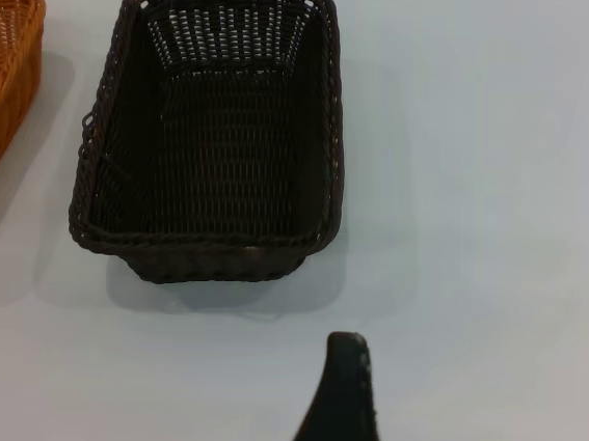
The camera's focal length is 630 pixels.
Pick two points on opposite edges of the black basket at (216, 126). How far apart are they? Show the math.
Physical size ≈ 19.6 cm
Edge pixels: (92, 109), (343, 150)
Apparent size = √((343 - 92)² + (150 - 109)²) = 254 px
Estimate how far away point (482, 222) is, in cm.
54.9
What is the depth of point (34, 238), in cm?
55.0
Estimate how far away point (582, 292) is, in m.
0.510
